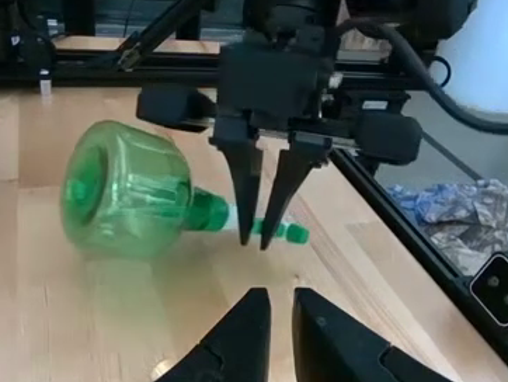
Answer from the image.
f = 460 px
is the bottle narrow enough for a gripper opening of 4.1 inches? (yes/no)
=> yes
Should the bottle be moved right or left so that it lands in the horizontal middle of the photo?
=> right
